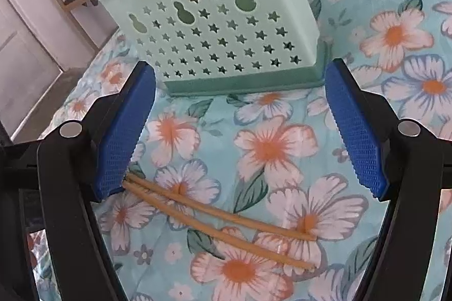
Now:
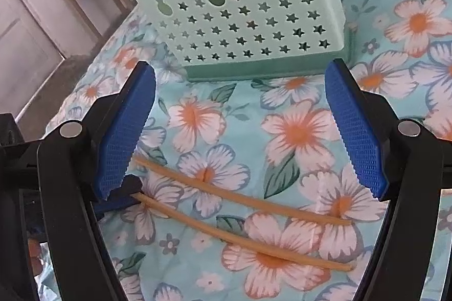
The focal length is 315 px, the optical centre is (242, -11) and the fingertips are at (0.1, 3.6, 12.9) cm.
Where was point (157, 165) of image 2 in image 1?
[136, 178]
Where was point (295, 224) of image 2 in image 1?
[262, 240]
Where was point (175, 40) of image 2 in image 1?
[153, 56]
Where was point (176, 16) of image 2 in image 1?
[151, 33]
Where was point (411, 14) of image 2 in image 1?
[387, 27]
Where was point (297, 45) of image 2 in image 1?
[268, 61]
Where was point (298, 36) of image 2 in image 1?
[269, 52]
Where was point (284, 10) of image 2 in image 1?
[252, 28]
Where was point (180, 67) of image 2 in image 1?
[161, 82]
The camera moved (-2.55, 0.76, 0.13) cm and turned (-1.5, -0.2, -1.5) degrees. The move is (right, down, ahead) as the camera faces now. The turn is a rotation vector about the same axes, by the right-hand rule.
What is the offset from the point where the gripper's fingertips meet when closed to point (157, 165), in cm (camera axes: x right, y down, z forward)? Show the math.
In image 1: (136, 178)
Lens distortion: too large to triangulate
Depth by eye ≈ 24.4 cm
Right of the camera ≈ -7.6 cm
Down from the camera ≈ 15.8 cm
Offset = (right, down, depth) - fingertips = (-7.6, 15.8, 24.4) - (0.1, 3.6, 12.9) = (-7.7, 12.2, 11.5) cm
Between the fingers? no
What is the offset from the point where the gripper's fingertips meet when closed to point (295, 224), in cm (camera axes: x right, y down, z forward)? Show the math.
In image 1: (262, 240)
Lens distortion: too large to triangulate
Depth by eye ≈ 16.0 cm
Right of the camera ≈ 3.5 cm
Down from the camera ≈ 15.2 cm
Offset = (right, down, depth) - fingertips = (3.5, 15.2, 16.0) - (0.1, 3.6, 12.9) = (3.4, 11.6, 3.1) cm
Between the fingers? no
